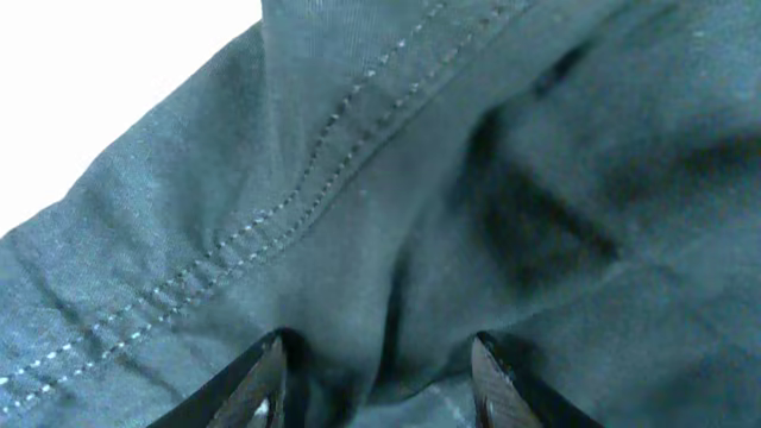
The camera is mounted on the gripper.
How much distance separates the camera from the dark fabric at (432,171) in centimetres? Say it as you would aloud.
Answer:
Nine centimetres
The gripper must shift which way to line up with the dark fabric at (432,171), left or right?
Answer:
Right
